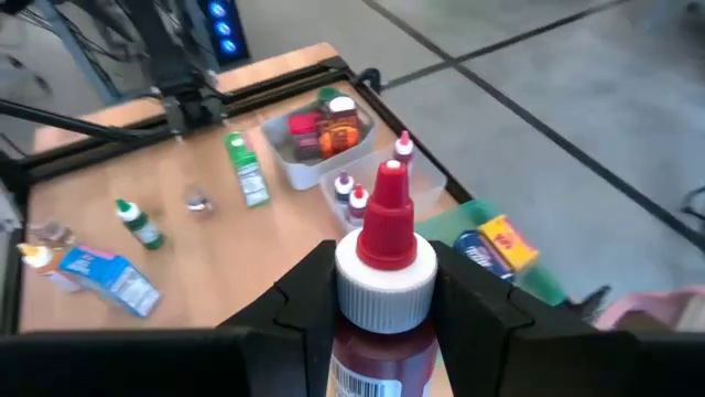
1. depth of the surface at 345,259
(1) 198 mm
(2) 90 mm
(2)
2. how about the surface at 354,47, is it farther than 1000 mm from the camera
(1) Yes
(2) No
(1)
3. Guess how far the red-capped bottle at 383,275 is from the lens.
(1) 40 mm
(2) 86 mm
(2)
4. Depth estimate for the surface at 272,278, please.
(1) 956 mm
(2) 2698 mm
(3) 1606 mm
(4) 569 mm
(4)
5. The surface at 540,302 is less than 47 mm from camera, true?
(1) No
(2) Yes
(1)
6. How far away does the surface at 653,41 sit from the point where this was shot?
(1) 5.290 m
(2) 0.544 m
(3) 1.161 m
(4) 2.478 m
(4)
